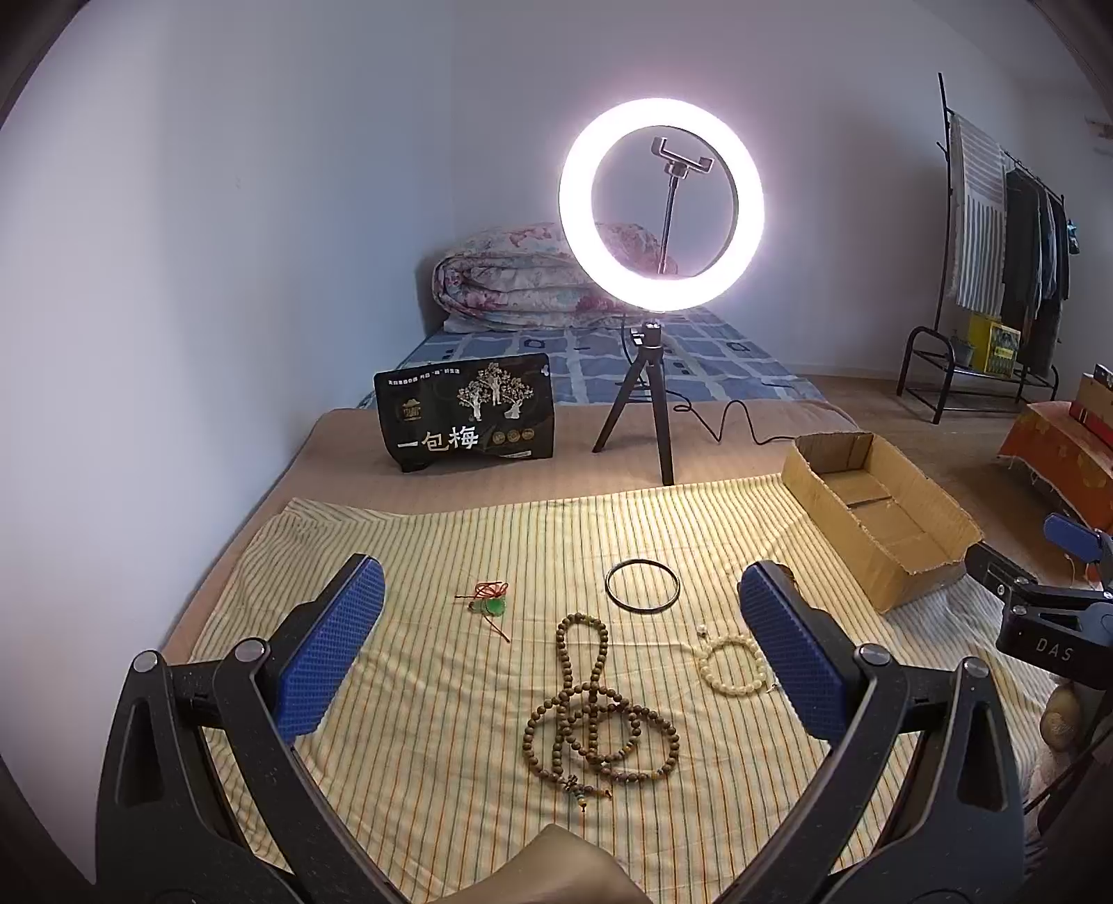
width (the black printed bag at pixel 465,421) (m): 0.118
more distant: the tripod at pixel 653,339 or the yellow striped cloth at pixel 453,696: tripod
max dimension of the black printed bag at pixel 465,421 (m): 0.234
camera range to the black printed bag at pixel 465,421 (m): 0.548
